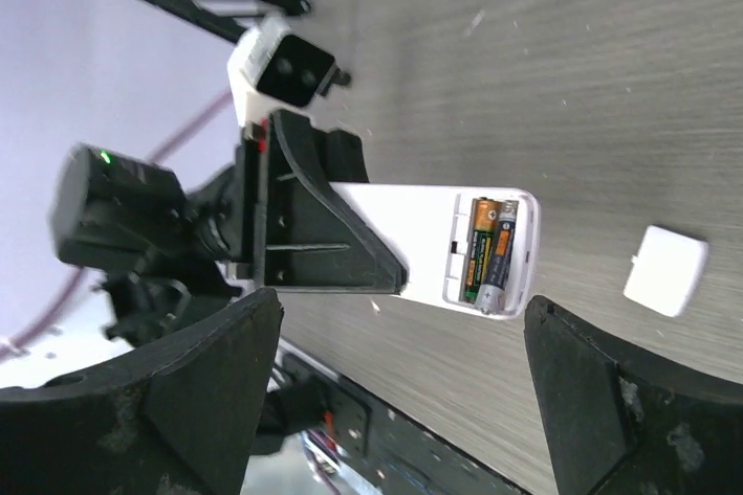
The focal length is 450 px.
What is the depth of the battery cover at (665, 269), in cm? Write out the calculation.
Real span ~ 5.0 cm
Edge pixels: (648, 308), (681, 235)
Span in the image = sqrt((681 - 648)**2 + (308 - 235)**2) = 80 px
Distance from the camera = focal length * real span / span in the image = 450 * 5.0 / 80 = 28.1 cm
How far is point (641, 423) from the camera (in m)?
0.075
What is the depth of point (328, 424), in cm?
56.1
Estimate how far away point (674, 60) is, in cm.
26.9
